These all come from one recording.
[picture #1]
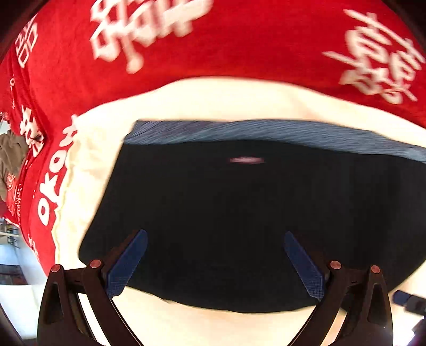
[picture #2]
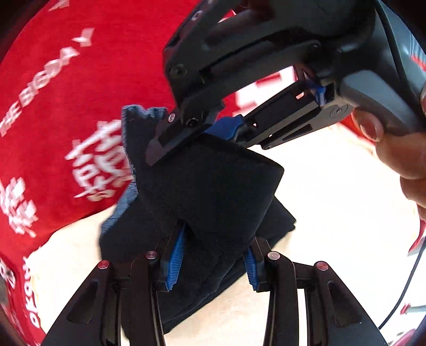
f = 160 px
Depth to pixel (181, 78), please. ~59 millimeters
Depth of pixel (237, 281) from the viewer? ~198 millimeters
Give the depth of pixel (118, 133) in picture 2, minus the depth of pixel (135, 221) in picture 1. 80 millimeters
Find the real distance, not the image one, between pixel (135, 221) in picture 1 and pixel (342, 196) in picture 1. ~211 millimeters
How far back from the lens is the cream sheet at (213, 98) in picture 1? ~181 millimeters
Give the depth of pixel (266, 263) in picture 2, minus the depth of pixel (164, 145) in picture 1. -103 millimeters
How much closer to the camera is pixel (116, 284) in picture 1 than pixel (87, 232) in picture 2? 229 millimeters
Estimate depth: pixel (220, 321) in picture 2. ~170 millimeters
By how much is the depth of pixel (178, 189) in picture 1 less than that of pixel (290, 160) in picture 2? 131 millimeters
